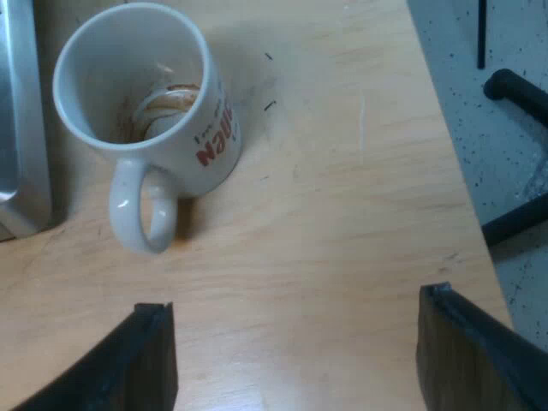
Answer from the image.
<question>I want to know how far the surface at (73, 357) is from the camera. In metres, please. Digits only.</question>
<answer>0.331</answer>
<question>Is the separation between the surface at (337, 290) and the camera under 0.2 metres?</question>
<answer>No.</answer>
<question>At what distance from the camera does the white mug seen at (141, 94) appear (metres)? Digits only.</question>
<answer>0.343</answer>
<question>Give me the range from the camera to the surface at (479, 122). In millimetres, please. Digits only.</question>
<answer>1133</answer>
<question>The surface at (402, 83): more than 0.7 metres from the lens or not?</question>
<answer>No.</answer>
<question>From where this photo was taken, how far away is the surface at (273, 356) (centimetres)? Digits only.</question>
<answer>32.0</answer>
